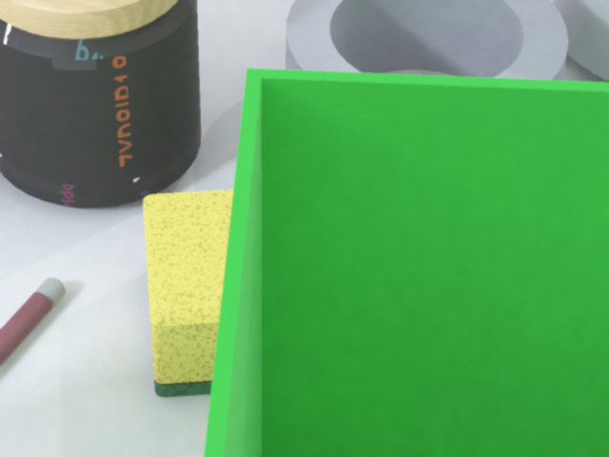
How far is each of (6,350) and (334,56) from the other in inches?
6.67

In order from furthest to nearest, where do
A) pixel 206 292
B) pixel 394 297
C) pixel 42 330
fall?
pixel 42 330, pixel 206 292, pixel 394 297

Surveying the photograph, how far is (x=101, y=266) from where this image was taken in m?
0.654

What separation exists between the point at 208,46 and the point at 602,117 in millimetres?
318

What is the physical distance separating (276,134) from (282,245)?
4.1 cm

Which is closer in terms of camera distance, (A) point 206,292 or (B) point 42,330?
(A) point 206,292

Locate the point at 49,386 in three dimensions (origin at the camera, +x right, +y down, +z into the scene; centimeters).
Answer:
(-8.9, 5.5, 60.9)

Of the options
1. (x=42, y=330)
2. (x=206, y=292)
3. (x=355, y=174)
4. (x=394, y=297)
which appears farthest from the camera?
(x=42, y=330)

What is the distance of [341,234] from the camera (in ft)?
1.633

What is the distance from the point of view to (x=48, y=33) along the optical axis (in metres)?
0.619

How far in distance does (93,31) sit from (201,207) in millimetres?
72

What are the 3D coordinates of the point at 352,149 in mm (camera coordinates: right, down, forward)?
(13, -22, 477)

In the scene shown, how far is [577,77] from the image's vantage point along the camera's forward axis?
744mm

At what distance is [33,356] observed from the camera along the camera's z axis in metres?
0.619

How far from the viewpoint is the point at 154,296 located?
588 millimetres

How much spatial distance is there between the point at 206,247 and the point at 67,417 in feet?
0.247

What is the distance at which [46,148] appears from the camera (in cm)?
65.2

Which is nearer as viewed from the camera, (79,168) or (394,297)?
(394,297)

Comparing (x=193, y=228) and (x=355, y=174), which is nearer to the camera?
(x=355, y=174)

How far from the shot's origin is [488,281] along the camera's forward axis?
0.508 meters

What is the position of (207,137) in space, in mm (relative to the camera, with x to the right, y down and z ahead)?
(-39, -37, 710)

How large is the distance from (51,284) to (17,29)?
0.092 metres

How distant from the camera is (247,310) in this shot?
1.447 feet
